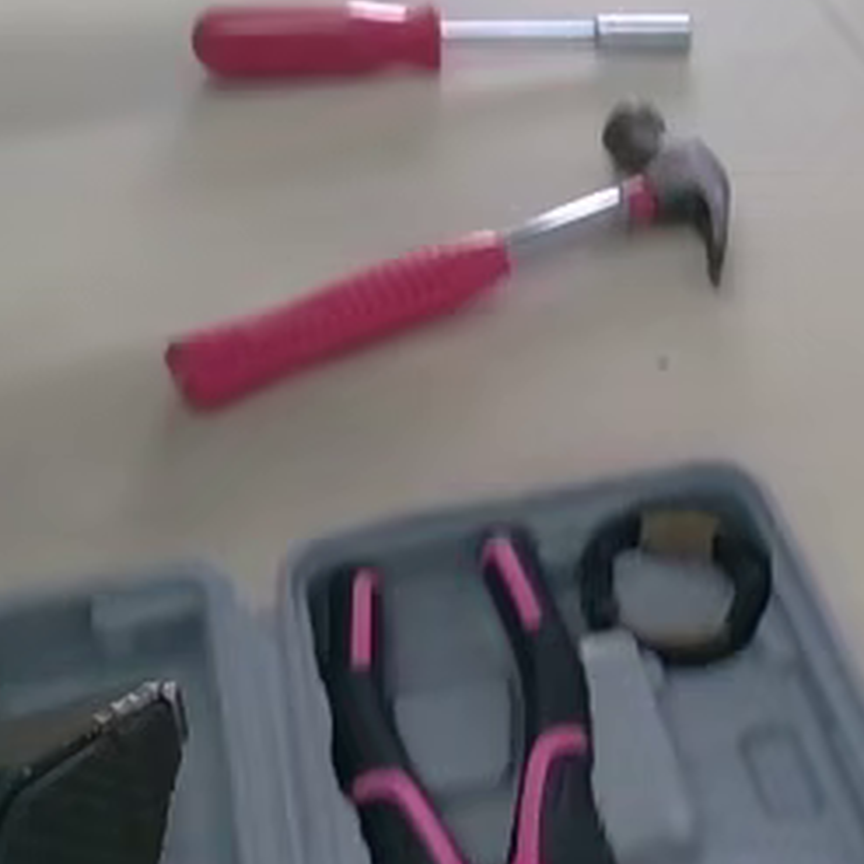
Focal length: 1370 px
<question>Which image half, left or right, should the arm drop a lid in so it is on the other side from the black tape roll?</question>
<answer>Left.</answer>
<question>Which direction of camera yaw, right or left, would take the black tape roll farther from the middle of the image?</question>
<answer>Left.</answer>
